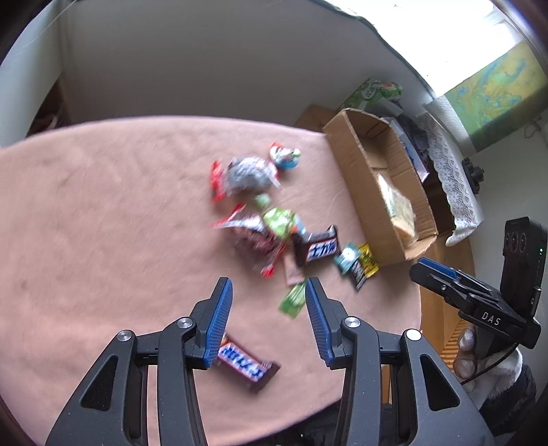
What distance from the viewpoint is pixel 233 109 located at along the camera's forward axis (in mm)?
738

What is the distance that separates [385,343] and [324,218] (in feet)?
0.74

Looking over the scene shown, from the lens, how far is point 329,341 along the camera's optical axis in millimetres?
70

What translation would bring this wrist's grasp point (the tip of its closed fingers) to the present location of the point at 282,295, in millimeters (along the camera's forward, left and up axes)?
(94, -14, -39)

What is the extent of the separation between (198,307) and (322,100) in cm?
93.2

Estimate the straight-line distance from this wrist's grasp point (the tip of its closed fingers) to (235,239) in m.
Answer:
0.10

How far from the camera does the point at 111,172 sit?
17.7 centimetres

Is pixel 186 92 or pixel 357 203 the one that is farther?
pixel 186 92

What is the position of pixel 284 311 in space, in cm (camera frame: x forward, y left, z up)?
(21.9, -1.6, -9.2)

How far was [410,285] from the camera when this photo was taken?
328 millimetres

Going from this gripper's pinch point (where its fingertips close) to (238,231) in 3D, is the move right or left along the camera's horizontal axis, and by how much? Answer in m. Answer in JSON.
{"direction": "left", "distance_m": 0.031}

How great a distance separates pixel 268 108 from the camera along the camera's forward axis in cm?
77.5

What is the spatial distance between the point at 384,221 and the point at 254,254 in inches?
7.28

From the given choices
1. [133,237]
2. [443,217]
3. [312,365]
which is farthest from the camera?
[443,217]

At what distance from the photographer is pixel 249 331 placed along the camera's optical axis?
197 mm

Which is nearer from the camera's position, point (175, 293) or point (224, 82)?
point (175, 293)

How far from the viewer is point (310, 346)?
218mm

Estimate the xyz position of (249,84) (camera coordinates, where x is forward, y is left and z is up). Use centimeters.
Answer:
(62.7, 7.2, 51.3)

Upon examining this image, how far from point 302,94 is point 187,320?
88.1 centimetres

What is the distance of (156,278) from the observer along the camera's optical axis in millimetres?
175

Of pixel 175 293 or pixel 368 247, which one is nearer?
pixel 175 293

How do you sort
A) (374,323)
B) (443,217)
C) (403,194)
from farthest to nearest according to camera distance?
(443,217) → (403,194) → (374,323)

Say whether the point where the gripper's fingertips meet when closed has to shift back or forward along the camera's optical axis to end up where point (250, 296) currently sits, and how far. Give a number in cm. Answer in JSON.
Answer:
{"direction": "forward", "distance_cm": 7.9}

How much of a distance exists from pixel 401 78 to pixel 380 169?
680 mm

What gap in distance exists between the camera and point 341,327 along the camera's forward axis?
0.07 metres

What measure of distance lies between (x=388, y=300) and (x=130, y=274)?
0.36 m

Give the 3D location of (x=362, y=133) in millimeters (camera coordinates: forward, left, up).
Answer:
(376, -192, 196)
